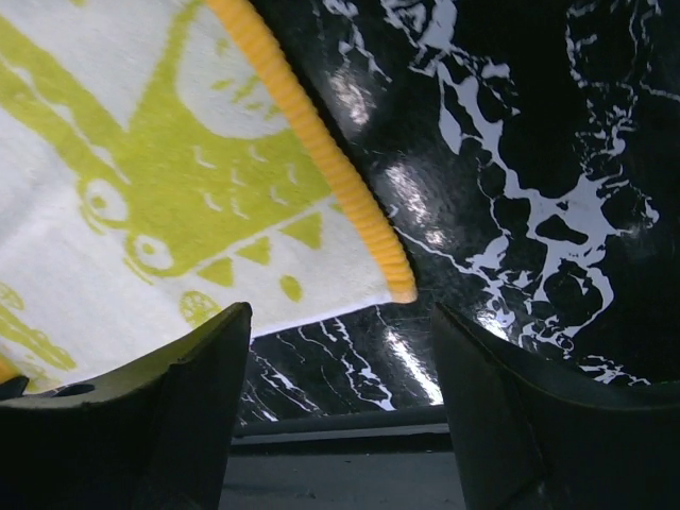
Camera distance of point (x=64, y=29)? Give it in inches. No need to be exact. Answer in JSON.
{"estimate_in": 6}

Camera distance of point (x=223, y=356)? Give it in inches. No need to be exact. Answer in JSON.
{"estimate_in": 5}

Camera distance of point (x=652, y=281)? Give it in inches. No need to be exact. Answer in JSON.
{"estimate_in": 6}

Camera distance of point (x=587, y=299)? Give it in inches. No need to be exact. Answer in JSON.
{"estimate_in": 6}

